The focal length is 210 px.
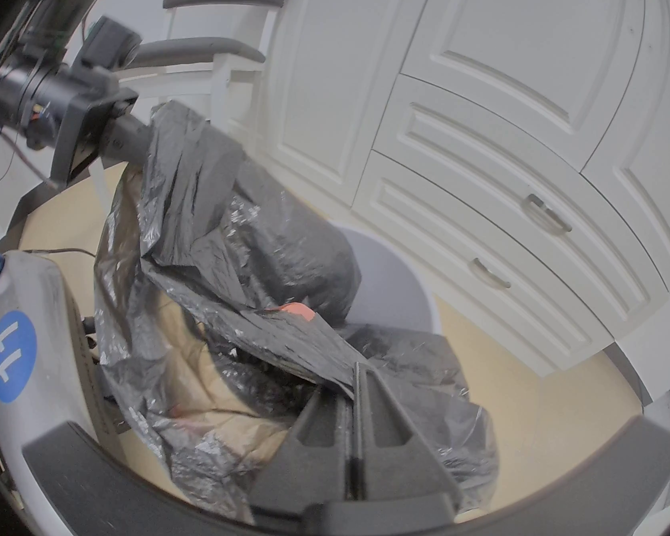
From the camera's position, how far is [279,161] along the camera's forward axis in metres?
0.679

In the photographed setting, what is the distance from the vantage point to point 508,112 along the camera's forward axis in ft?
0.751

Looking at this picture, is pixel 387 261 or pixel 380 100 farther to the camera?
pixel 380 100

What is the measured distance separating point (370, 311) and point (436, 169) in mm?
323

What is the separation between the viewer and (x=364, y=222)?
0.582 meters

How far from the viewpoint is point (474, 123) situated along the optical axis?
27.8 centimetres

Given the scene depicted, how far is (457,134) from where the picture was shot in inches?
12.17

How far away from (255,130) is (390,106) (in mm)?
559

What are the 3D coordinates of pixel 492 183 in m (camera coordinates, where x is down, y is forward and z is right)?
(-0.160, 0.313, 0.301)

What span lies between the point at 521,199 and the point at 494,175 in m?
0.069

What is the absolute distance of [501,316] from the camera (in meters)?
0.429

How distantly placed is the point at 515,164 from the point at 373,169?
31.4cm

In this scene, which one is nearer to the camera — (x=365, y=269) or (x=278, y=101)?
(x=365, y=269)

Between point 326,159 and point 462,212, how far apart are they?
392 millimetres

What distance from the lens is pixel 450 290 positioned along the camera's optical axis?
1.651ft

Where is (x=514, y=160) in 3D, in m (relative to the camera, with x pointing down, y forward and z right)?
(-0.192, 0.264, 0.322)

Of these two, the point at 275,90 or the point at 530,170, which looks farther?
the point at 275,90

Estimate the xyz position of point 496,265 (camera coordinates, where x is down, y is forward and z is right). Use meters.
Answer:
(-0.003, 0.385, 0.359)

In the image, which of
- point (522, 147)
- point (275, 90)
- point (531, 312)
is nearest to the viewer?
point (522, 147)

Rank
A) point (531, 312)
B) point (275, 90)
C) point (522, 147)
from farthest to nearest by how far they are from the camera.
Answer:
point (275, 90)
point (531, 312)
point (522, 147)

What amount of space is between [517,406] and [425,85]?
0.781 metres

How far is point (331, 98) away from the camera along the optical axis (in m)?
0.433

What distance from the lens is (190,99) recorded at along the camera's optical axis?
0.830 ft
